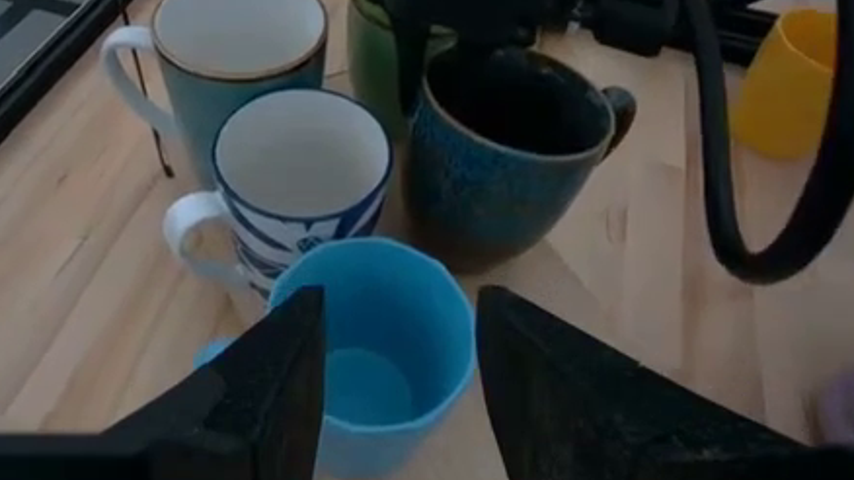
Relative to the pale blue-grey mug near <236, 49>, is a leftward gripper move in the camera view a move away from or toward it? Toward.
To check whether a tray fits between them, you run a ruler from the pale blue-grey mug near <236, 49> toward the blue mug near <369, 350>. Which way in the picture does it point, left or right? Right.
